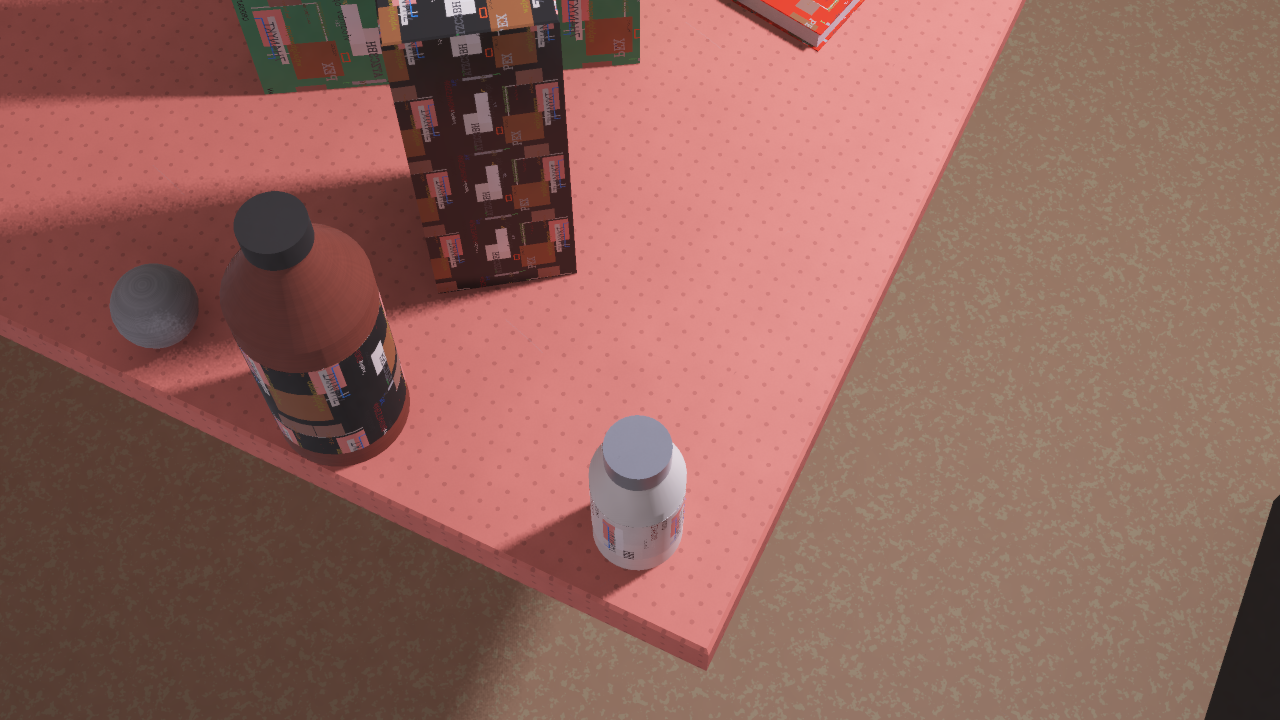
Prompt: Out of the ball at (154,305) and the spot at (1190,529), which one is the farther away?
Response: The farther one is the spot at (1190,529).

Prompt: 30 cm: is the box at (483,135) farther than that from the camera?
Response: yes

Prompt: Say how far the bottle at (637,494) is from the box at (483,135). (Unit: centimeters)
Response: I'd say 17.4 cm.

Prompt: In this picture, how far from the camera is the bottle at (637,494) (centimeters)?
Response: Its depth is about 64.8 cm.

